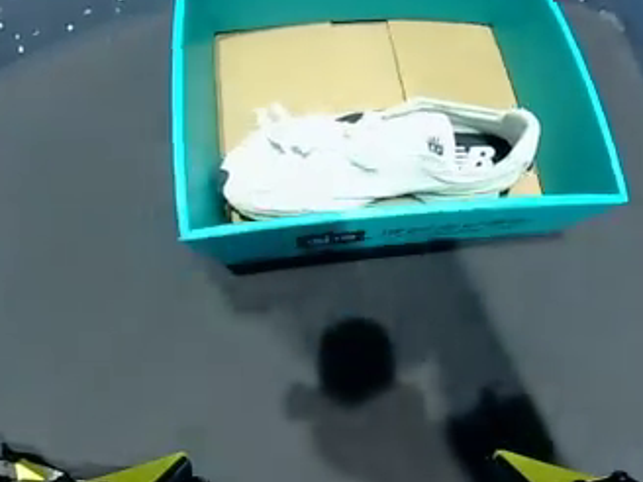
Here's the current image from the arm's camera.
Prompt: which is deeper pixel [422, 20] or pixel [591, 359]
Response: Pixel [422, 20].

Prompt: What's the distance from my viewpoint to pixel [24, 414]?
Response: 38.5 cm.

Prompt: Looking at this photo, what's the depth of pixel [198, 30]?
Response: 37.9 cm.

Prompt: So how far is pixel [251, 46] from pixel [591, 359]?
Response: 55.1 cm.

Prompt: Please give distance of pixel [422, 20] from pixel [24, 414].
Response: 69.8 cm.

